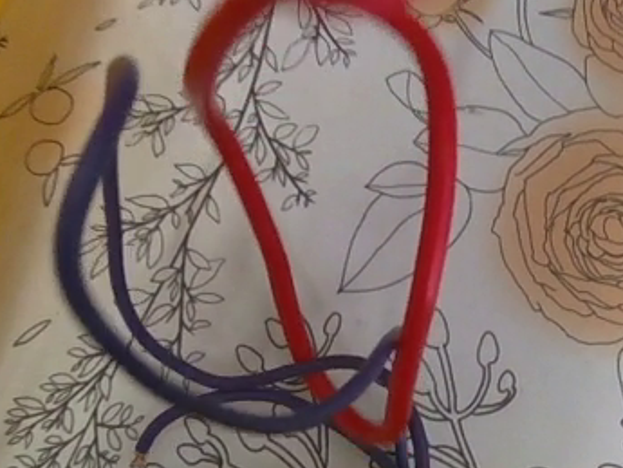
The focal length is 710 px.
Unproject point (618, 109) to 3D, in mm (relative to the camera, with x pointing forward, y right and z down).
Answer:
(114, 52, -21)

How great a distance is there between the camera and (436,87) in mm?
118

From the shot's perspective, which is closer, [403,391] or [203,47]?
[403,391]

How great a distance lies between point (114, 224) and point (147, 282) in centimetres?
1.1

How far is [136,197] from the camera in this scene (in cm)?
11.5

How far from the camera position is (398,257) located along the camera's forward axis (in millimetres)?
108

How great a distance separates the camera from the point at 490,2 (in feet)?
0.404

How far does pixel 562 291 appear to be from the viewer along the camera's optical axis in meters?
0.104

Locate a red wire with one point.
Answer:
[446, 203]

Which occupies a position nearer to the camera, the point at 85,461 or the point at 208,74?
the point at 85,461

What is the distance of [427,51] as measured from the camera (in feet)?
0.395

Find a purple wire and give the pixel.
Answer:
(69, 266)

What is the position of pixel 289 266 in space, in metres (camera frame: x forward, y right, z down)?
(0.109, -0.003, 0.005)

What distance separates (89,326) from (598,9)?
3.93 inches

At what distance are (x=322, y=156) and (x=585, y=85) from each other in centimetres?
4.7

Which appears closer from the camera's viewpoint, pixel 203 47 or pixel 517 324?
pixel 517 324

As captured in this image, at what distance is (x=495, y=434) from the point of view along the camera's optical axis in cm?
9.7

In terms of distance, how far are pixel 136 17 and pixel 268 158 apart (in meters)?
0.035

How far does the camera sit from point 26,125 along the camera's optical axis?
121 mm
